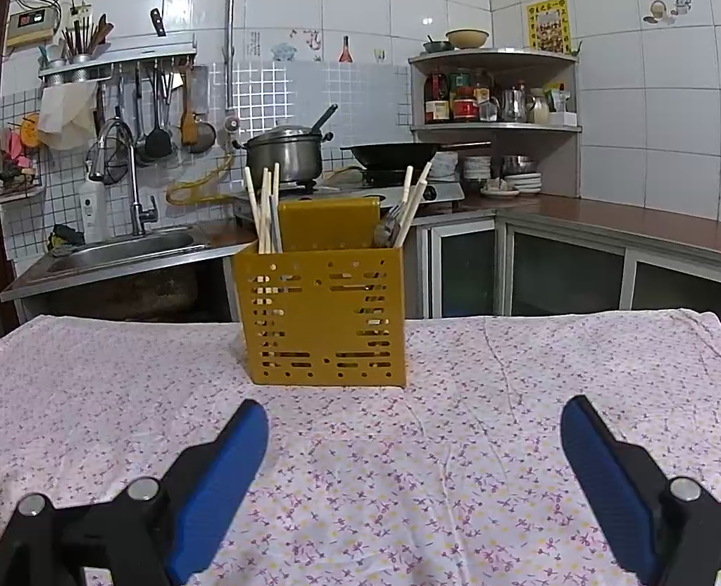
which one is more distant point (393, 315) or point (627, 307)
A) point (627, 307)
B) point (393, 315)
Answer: A) point (627, 307)
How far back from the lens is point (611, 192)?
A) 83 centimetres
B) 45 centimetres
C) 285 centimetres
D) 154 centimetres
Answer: D) 154 centimetres
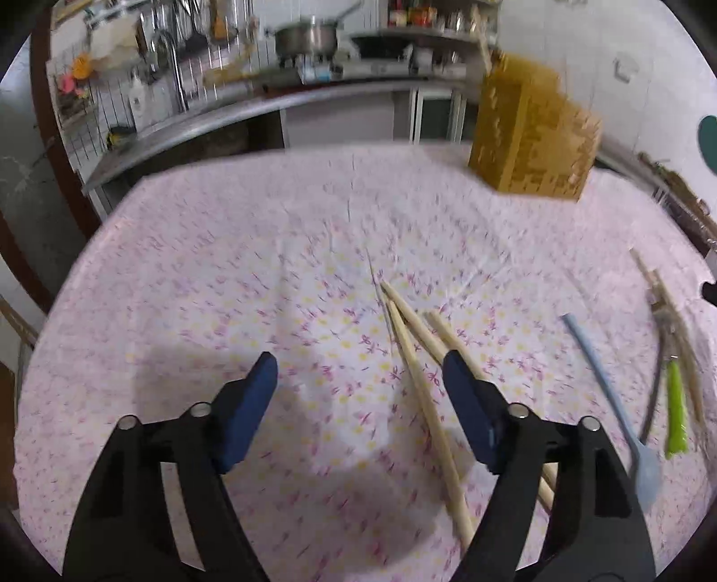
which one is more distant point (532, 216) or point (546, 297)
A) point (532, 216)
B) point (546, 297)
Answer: A) point (532, 216)
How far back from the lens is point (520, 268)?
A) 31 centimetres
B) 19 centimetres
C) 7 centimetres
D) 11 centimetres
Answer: B) 19 centimetres
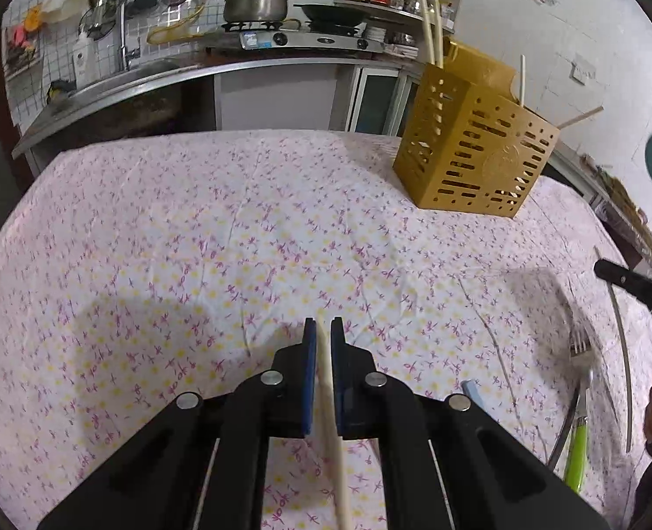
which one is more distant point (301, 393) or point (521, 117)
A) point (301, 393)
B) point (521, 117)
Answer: B) point (521, 117)
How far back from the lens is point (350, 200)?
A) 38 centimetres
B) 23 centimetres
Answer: B) 23 centimetres
